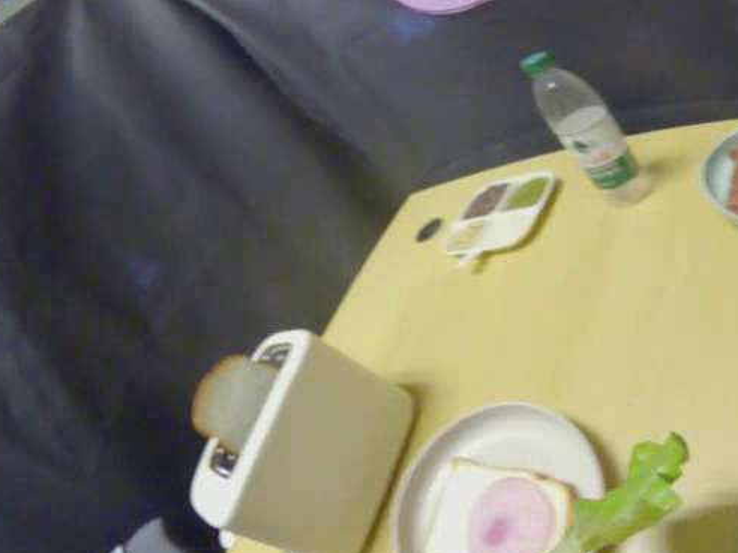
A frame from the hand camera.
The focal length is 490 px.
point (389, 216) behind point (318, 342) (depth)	26.0 inches.
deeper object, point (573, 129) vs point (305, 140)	Point (305, 140).
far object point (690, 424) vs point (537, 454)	Point (537, 454).
